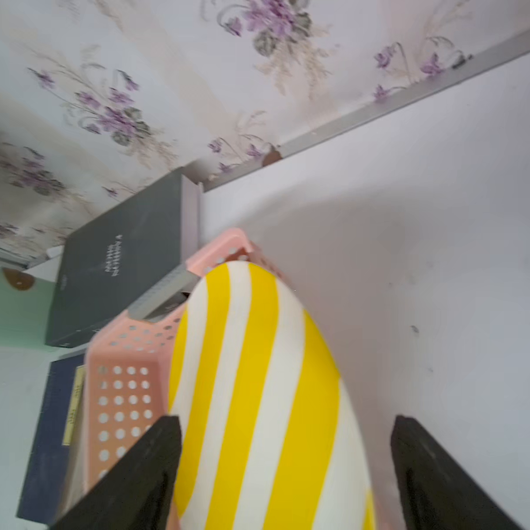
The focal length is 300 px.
The dark book at pixel column 126, row 252 sits 37.8 centimetres from the gripper's fingertips.
